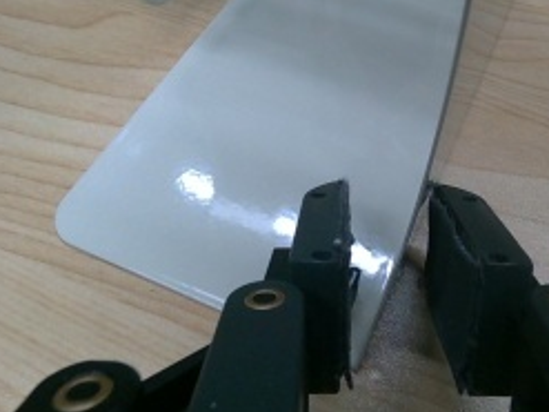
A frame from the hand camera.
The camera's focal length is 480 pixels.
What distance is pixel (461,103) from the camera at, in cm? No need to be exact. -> approximately 13 cm
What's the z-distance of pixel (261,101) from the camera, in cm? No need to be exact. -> approximately 14 cm
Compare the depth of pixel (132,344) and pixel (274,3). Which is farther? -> pixel (274,3)
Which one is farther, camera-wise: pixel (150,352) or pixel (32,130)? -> pixel (32,130)
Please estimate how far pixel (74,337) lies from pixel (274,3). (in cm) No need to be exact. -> approximately 12 cm
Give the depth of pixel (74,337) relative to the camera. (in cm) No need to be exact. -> approximately 11 cm
